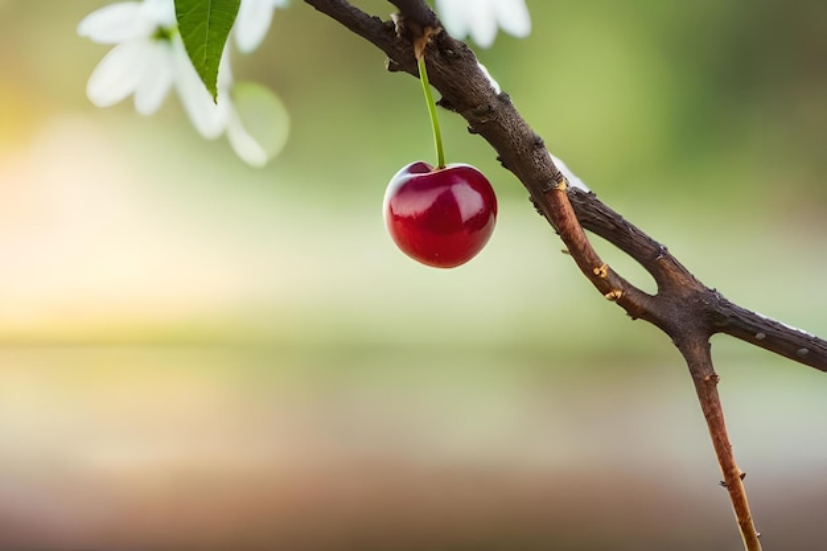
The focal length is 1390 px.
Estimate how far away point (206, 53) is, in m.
0.253
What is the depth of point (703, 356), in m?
0.286
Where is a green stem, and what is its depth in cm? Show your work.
Pixel: (432, 112)
Endpoints: (420, 57), (443, 167)
Span in the image = sqrt((443 - 420)**2 + (167 - 57)**2) = 112 px
Physical span ~ 2.4 cm
Depth = focal length * physical span / span in the image = 1390 * 2.4 / 112 = 29.8 cm
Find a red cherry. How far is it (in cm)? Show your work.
Pixel: (440, 213)
Endpoints: (385, 201), (493, 225)
Span in the image = sqrt((493 - 385)**2 + (225 - 201)**2) = 111 px
Physical span ~ 2.4 cm
Depth = focal length * physical span / span in the image = 1390 * 2.4 / 111 = 30.1 cm
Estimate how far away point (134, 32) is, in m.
0.407
